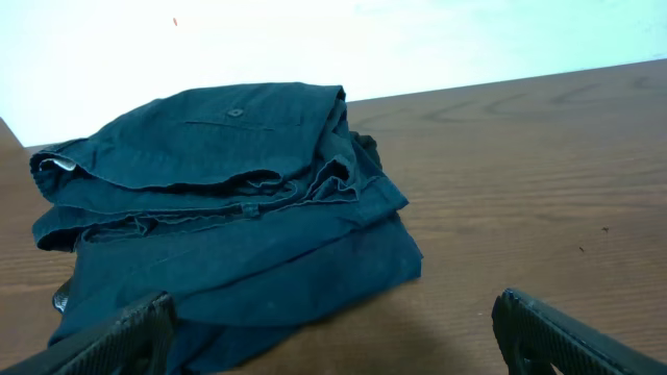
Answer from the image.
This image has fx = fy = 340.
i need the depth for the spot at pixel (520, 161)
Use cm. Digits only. 39.7
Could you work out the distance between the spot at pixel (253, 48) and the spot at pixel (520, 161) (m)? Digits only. 0.415
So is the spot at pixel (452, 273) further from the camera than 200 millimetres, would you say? Yes.
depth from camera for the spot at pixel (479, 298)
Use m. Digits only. 0.261
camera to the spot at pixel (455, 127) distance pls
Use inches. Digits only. 19.0
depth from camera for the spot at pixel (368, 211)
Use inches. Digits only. 9.9
